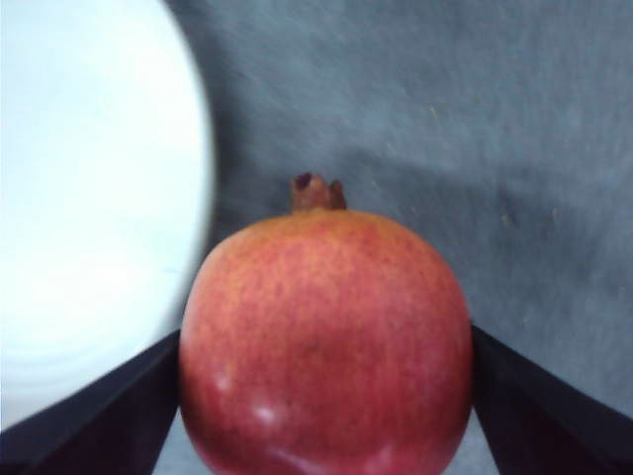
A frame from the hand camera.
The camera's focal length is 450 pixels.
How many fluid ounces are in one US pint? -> There are 16 US fluid ounces in one US pint.
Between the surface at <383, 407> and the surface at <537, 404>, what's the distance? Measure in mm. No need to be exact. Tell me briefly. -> approx 29mm
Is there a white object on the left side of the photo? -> Yes, a white object with a curved edge is on the left side.
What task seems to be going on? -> Picking up or placing a pomegranate
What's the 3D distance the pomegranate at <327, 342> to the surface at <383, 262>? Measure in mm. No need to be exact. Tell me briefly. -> About 22mm apart.
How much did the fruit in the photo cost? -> The photo can't show what the fruit cost, so I can't tell.
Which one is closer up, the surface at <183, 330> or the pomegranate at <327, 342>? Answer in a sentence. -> Pretty sure it's the pomegranate at <327, 342>.
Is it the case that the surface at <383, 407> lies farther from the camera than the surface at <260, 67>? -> No
